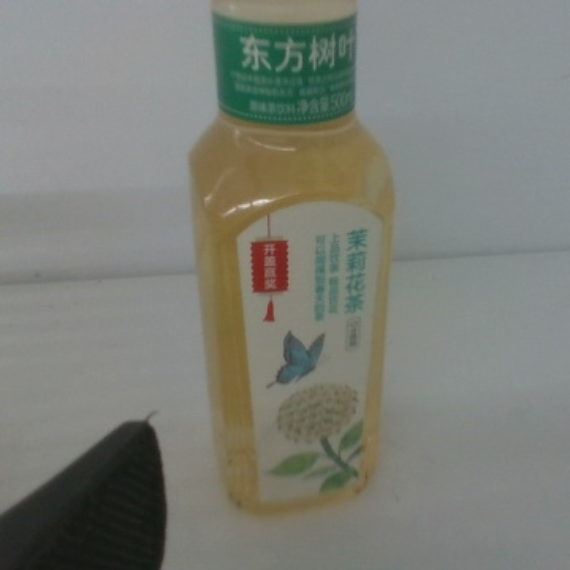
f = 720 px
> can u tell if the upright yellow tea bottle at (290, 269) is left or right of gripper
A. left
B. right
A
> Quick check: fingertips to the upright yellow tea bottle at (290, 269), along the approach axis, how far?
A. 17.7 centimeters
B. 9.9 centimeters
B
